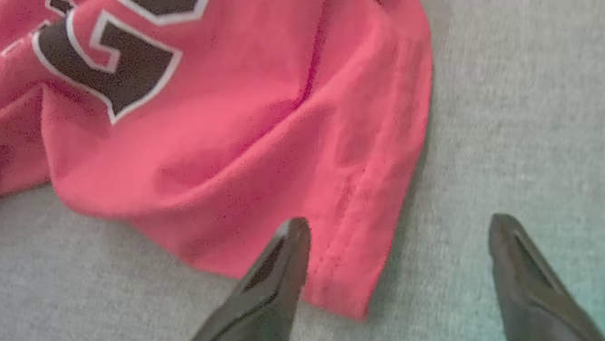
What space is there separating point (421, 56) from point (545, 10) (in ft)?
0.18

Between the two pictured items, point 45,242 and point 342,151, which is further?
point 45,242

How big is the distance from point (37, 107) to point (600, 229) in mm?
206

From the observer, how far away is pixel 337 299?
0.12m

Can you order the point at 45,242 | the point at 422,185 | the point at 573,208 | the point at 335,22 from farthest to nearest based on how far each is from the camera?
the point at 45,242, the point at 335,22, the point at 422,185, the point at 573,208

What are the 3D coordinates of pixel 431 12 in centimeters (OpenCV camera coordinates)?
(5.3, -6.6, 18.2)

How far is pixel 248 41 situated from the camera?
164 millimetres

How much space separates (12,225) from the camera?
21.3cm

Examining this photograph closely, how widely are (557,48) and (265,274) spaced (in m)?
0.13

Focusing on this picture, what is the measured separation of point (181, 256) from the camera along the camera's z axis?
0.513ft

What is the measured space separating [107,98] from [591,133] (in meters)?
0.17

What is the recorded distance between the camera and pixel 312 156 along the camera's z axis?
14.0cm

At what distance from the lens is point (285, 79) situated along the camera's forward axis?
16.0cm

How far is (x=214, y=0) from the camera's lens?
6.40 inches

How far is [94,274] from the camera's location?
179 mm

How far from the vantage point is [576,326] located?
6.6cm

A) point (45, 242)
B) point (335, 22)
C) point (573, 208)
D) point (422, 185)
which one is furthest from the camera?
point (45, 242)

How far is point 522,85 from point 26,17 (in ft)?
0.77

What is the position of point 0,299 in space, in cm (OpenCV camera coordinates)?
(-11.7, 5.1, 19.4)

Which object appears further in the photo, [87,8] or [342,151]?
[87,8]

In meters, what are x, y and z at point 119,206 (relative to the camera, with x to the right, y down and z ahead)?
(-0.057, 0.012, 0.155)

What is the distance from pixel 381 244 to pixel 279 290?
0.05 meters

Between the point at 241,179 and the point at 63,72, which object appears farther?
the point at 63,72
